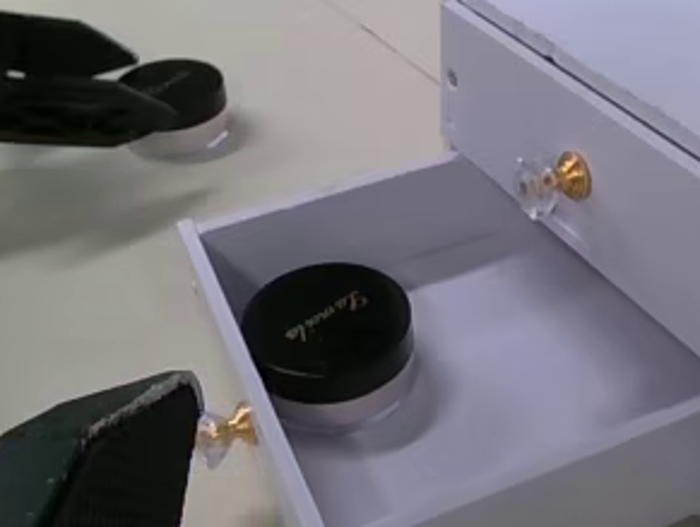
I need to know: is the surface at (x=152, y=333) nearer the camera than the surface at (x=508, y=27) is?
no
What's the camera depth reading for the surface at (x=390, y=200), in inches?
13.0
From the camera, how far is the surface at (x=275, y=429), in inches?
9.7
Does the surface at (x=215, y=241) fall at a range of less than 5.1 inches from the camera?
no
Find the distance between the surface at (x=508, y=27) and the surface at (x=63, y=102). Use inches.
7.9
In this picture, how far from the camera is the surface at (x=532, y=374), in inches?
12.1
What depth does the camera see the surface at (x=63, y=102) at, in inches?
15.6
